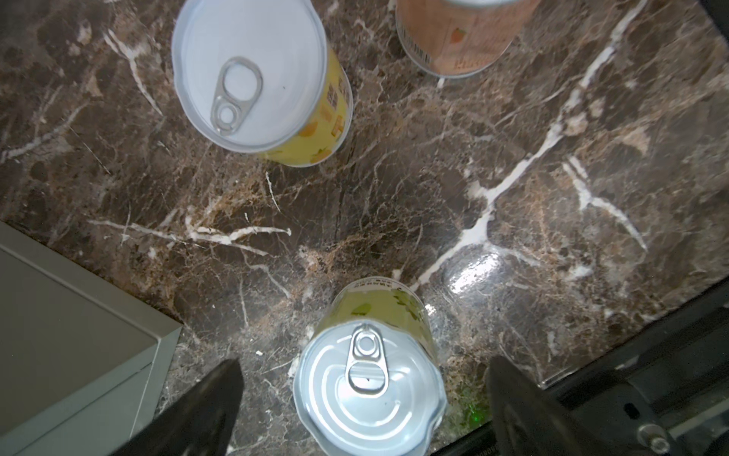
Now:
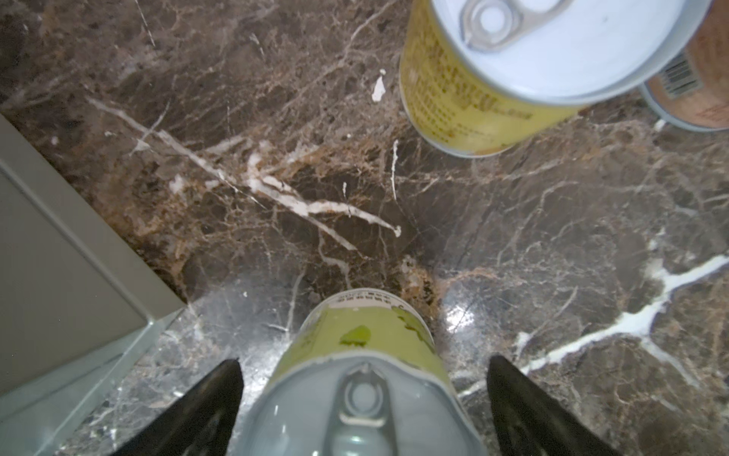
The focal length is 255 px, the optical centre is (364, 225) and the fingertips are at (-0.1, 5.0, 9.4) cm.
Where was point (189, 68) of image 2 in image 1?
[132, 179]
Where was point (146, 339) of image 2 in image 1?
[164, 351]
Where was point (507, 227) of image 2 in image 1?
[358, 201]
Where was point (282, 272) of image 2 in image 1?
[229, 284]
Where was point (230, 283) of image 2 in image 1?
[203, 302]
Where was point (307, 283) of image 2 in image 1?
[246, 286]
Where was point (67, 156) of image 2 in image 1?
[90, 259]
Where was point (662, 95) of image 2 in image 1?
[425, 65]
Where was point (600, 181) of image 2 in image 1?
[411, 142]
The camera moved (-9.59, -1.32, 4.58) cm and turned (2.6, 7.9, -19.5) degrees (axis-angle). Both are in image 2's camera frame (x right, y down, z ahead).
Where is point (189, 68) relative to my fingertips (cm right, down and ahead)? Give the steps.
Match in image 1: (132, 179)
Lens distortion: small
Corrected for the turn = (132, 179) rotated by (-2.6, -7.9, 19.5) degrees = (96, 94)
Disparity in x = 96 − 189 = -93 px
Pixels from centre = 96 − 364 = -268 px
Depth = (focal length × move right − pixels from centre × move ahead) / disparity = (255 × (-9.59) − (-268) × 4.58) / (-93) = (-2445.45 − (-1227.44)) / (-93) = -1218.01 / (-93) = 13.1 cm
Right of the camera ≈ -9.0 cm
Down from the camera ≈ -7.6 cm
Offset = (right, down, depth) − fingertips = (-9.0, -7.6, 13.1) − (-0.1, 5.0, 9.4) = (-8.9, -12.6, 3.7) cm
Would closing now pinch that exact spot? no
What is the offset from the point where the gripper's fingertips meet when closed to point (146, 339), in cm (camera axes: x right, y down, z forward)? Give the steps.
Match in image 1: (164, 351)
Lens distortion: small
Corrected for the turn = (164, 351) rotated by (-2.6, -7.9, 19.5) degrees = (55, 291)
Disparity in x = 55 − 146 = -91 px
Pixels from centre = 55 − 364 = -309 px
Depth = (focal length × move right − pixels from centre × move ahead) / disparity = (255 × (-9.59) − (-309) × 4.58) / (-91) = (-2445.45 − (-1415.22)) / (-91) = -1030.23 / (-91) = 11.3 cm
Right of the camera ≈ -9.6 cm
Down from the camera ≈ 4.7 cm
Offset = (right, down, depth) − fingertips = (-9.6, 4.7, 11.3) − (-0.1, 5.0, 9.4) = (-9.5, -0.3, 1.9) cm
Would closing now pinch that exact spot? no
